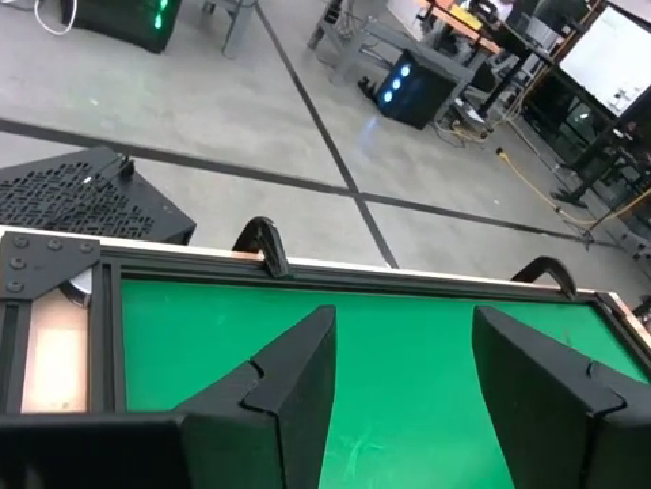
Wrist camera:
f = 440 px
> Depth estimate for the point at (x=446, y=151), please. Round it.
12ft.
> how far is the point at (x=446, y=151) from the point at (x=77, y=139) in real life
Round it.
9ft.
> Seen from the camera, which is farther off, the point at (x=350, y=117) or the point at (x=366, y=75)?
The point at (x=366, y=75).
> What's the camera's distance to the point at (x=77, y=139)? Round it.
6ft.
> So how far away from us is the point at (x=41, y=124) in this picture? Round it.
5ft.
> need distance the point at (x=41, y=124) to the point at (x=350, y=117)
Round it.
6ft.
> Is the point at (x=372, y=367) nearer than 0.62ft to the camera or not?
No.
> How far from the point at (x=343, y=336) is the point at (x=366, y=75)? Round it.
11ft.
